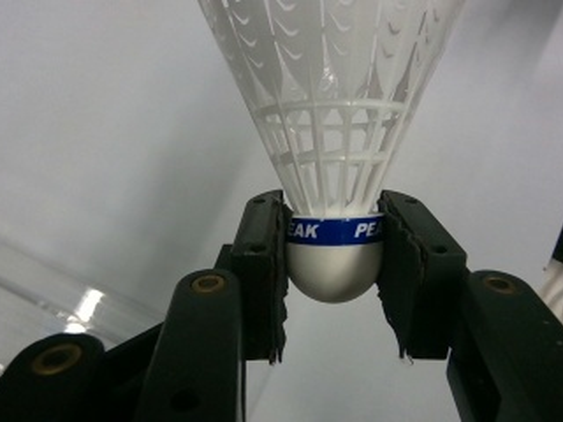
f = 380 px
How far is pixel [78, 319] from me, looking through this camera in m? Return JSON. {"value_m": 0.255}
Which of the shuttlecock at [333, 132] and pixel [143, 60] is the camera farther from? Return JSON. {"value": "pixel [143, 60]"}
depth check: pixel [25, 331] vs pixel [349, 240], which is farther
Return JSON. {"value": "pixel [25, 331]"}
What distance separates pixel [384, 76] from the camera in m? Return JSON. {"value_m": 0.075}
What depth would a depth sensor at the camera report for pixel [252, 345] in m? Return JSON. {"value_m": 0.080}
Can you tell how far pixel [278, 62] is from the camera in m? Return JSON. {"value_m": 0.075}
